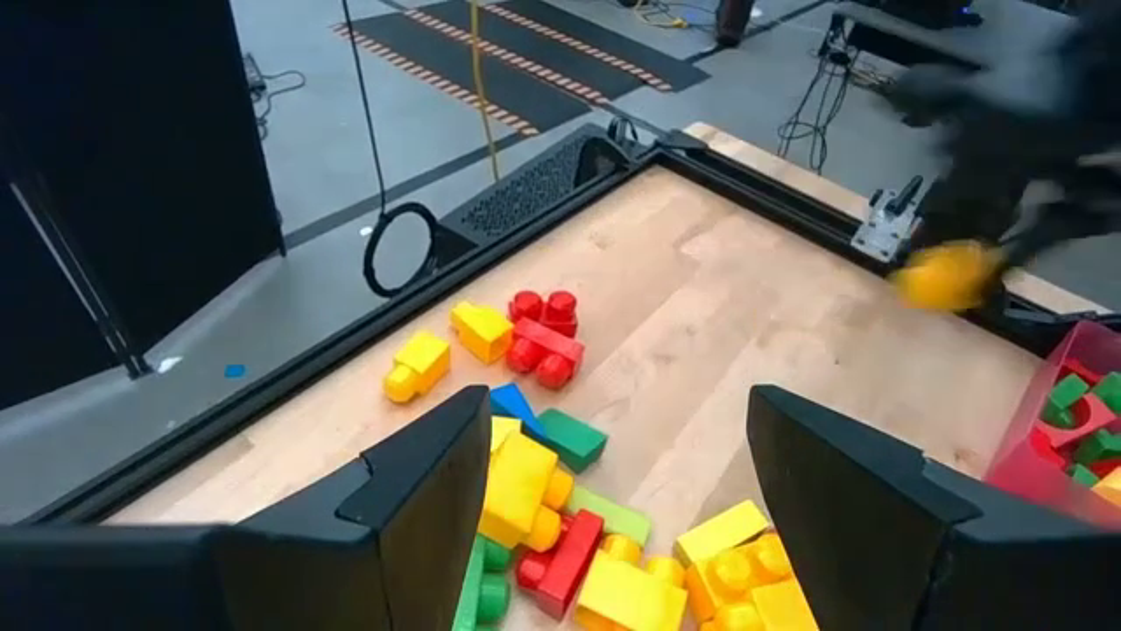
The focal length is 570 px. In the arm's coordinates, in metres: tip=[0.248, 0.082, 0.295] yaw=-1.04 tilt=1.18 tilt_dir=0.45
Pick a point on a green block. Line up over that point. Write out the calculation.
Green block: at (578, 440)
Where the gripper would land: below the picture
Error right in the picture ≈ 0.049 m
Error up in the picture ≈ 0.195 m
Picture right, in the arm's axes = (cos(yaw), sin(yaw)) = (cos(-1.04), sin(-1.04)) = (0.506, -0.862)
Picture up, in the arm's axes = (-sin(yaw), cos(yaw)) = (0.862, 0.506)
Move = error right × picture right + error up × picture up = 0.049 × (0.506, -0.862) + 0.195 × (0.862, 0.506) = (0.193, 0.056) m
Goal = tip + move = (0.248, 0.082) + (0.193, 0.056) = (0.441, 0.138) m
Distance to move = √(0.193² + 0.056²) = 0.201 m
Lined up to begin with (within 0.02 m)? 0.201 ≥ 0.02, so no
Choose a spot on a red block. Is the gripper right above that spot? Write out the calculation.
Red block: at (543, 351)
Where the gripper would land: below the picture
Error right in the picture ≈ 0.019 m
Error up in the picture ≈ 0.277 m
Picture right, in the arm's axes = (cos(yaw), sin(yaw)) = (cos(-1.04), sin(-1.04)) = (0.506, -0.862)
Picture up, in the arm's axes = (-sin(yaw), cos(yaw)) = (0.862, 0.506)
Move = error right × picture right + error up × picture up = 0.019 × (0.506, -0.862) + 0.277 × (0.862, 0.506) = (0.248, 0.124) m
Goal = tip + move = (0.248, 0.082) + (0.248, 0.124) = (0.496, 0.206) m
Distance to move = √(0.248² + 0.124²) = 0.277 m
Lined up (within 0.02 m)? 0.277 ≥ 0.02, so no
